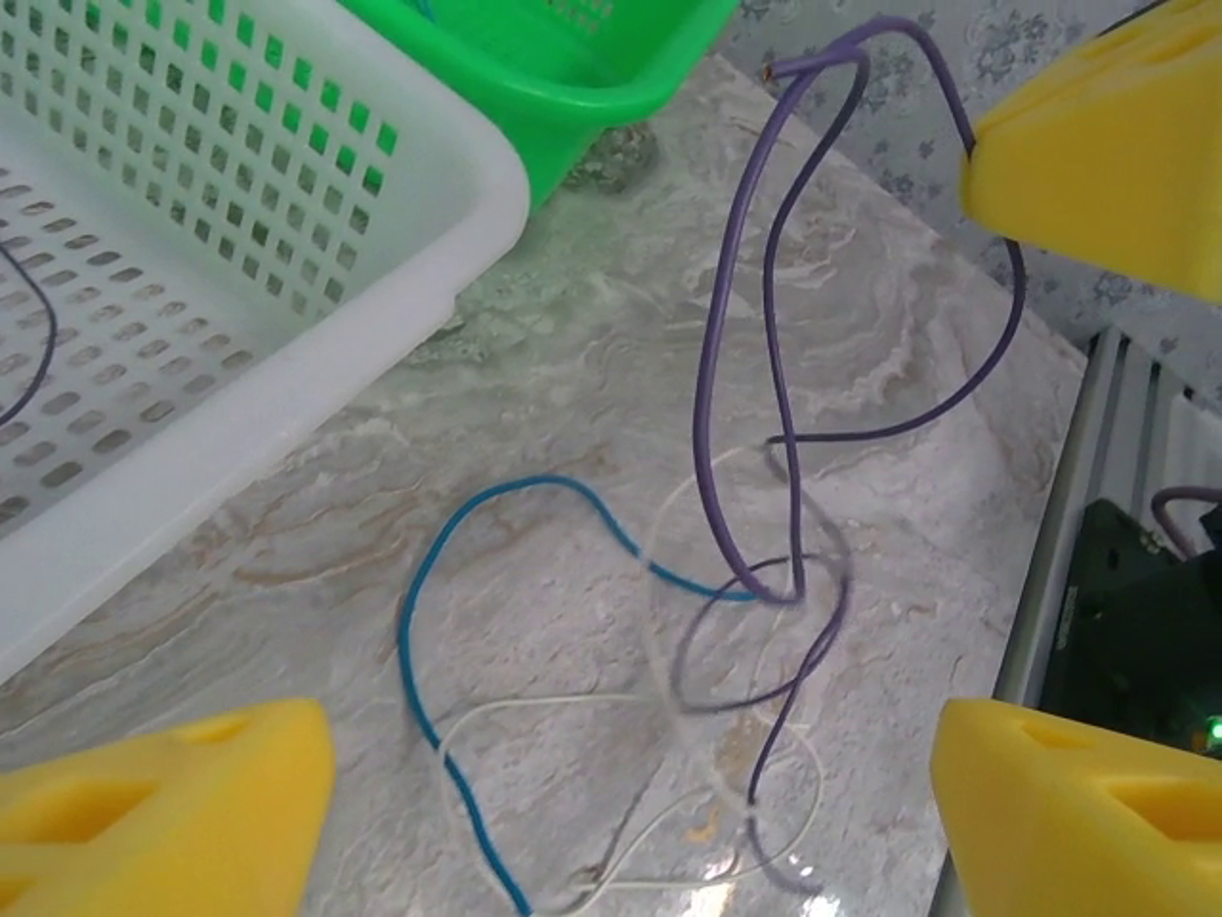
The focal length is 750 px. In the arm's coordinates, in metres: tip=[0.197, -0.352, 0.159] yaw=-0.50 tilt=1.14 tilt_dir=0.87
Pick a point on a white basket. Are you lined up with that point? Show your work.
White basket: pixel (252, 205)
Where the gripper would land if lowered straight down: (422, 889)
Error right in the picture ≈ -0.094 m
Error up in the picture ≈ 0.182 m
Picture right, in the arm's axes = (cos(yaw), sin(yaw)) = (cos(-0.50), sin(-0.50)) = (0.878, -0.479)
Picture up, in the arm's axes = (-sin(yaw), cos(yaw)) = (0.479, 0.878)
Move = error right × picture right + error up × picture up = -0.094 × (0.878, -0.479) + 0.182 × (0.479, 0.878) = (0.005, 0.205) m
Goal = tip + move = (0.197, -0.352) + (0.005, 0.205) = (0.202, -0.147) m
Distance to move = √(0.005² + 0.205²) = 0.205 m
Lined up (within 0.02 m)? 0.205 ≥ 0.02, so no
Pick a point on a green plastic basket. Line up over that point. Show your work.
Green plastic basket: pixel (604, 42)
Where the gripper would land if lowered straight down: (422, 889)
Error right in the picture ≈ 0.028 m
Error up in the picture ≈ 0.436 m
Picture right, in the arm's axes = (cos(yaw), sin(yaw)) = (cos(-0.50), sin(-0.50)) = (0.878, -0.479)
Picture up, in the arm's axes = (-sin(yaw), cos(yaw)) = (0.479, 0.878)
Move = error right × picture right + error up × picture up = 0.028 × (0.878, -0.479) + 0.436 × (0.479, 0.878) = (0.233, 0.369) m
Goal = tip + move = (0.197, -0.352) + (0.233, 0.369) = (0.430, 0.017) m
Distance to move = √(0.233² + 0.369²) = 0.436 m
Lined up before the move (within 0.02 m)? 0.436 ≥ 0.02, so no
